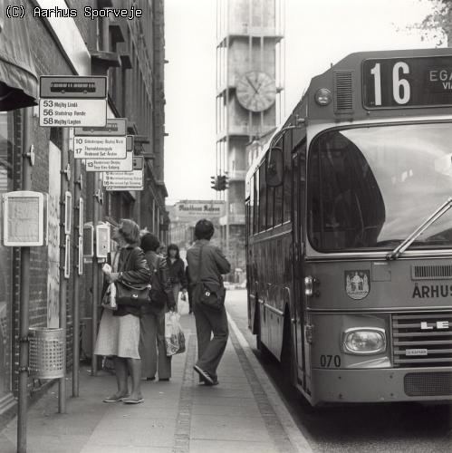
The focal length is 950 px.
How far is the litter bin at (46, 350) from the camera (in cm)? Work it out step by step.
Endpoints: (46, 327), (46, 379)
Actual size ≈ 38.0 cm
Apparent size = 379 − 327 = 52 px
Depth = focal length × actual size / apparent size = 950 × 38.0 / 52 = 694.2 cm
